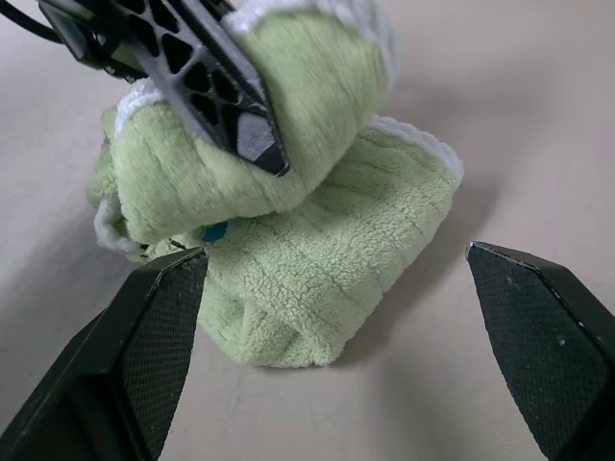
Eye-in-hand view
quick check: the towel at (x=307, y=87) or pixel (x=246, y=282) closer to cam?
the towel at (x=307, y=87)
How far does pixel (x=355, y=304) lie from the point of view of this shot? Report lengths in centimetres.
14.3 cm
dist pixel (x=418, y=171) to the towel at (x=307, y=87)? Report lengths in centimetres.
6.6 cm
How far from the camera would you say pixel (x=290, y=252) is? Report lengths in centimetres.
14.3 cm
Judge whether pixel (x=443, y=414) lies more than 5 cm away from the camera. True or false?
true
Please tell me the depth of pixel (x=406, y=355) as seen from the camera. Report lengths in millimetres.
141 mm
